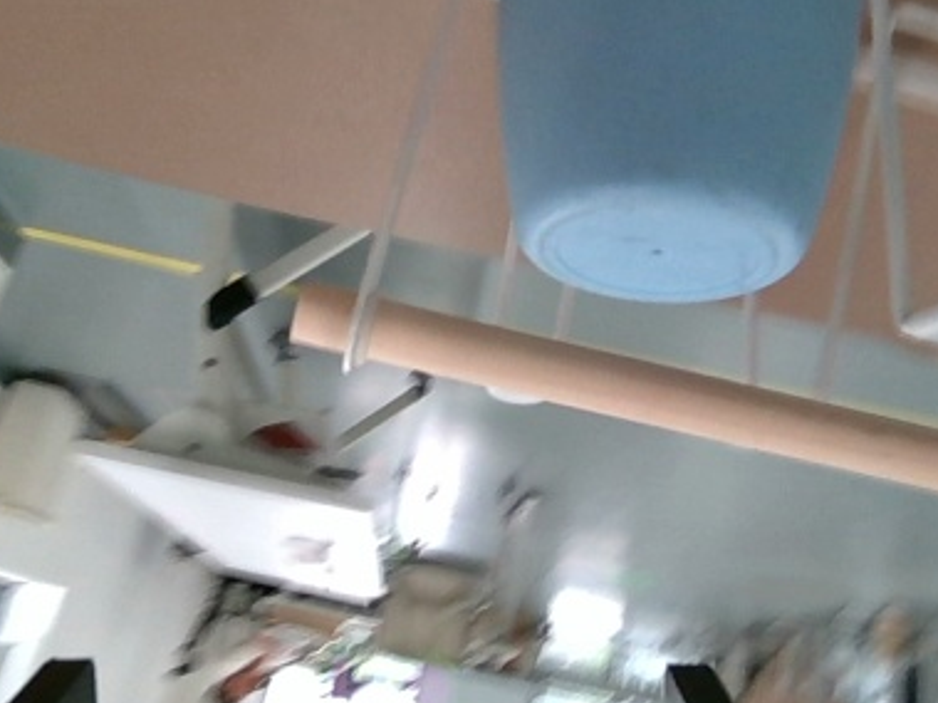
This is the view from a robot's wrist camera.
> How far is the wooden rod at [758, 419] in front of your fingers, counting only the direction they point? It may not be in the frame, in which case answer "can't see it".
52 millimeters more.
